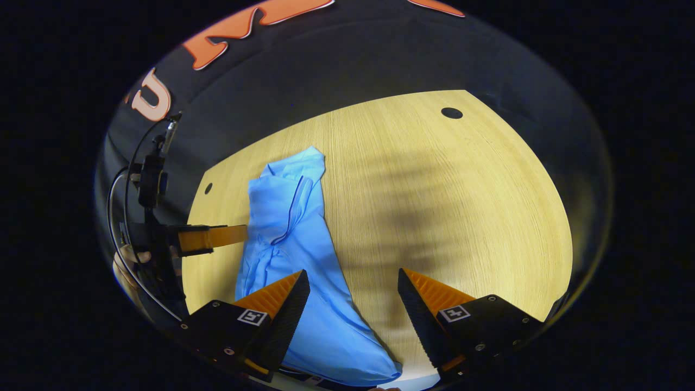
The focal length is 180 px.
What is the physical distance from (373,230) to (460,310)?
7.87 inches

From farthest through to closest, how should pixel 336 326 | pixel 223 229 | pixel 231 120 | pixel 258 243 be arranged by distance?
1. pixel 231 120
2. pixel 258 243
3. pixel 223 229
4. pixel 336 326

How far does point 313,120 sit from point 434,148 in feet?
1.25

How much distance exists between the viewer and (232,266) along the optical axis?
31.1 cm

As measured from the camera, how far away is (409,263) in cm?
21.7

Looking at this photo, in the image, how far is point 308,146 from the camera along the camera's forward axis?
0.42 meters

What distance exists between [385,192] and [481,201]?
0.17 metres

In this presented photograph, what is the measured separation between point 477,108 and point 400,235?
1.478 feet

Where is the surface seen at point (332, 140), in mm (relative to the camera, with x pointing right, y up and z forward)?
(-41, 164, 405)

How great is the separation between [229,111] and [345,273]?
561 millimetres

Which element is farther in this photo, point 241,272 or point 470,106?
point 470,106

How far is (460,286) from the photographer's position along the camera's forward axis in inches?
6.79

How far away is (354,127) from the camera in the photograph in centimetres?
40.7

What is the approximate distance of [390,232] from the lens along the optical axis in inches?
9.81

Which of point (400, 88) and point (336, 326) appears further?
point (400, 88)

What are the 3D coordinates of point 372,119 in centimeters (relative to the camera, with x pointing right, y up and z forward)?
(6.1, 23.4, 40.3)

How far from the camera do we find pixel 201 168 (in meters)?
0.55

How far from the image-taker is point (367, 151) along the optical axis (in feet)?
1.15

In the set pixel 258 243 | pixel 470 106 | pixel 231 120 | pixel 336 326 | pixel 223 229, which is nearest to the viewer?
pixel 336 326

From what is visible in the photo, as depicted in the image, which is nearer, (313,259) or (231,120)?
(313,259)

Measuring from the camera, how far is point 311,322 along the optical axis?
20.5cm

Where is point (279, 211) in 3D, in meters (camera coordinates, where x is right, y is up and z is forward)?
(-0.133, -0.026, 0.315)

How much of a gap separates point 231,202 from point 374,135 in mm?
436
